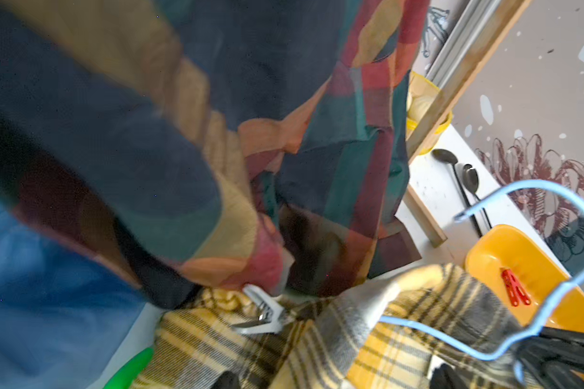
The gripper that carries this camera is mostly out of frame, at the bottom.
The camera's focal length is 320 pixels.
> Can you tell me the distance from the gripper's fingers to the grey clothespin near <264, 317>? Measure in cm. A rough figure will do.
about 16cm
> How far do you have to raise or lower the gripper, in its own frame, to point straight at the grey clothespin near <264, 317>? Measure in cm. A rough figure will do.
9cm down
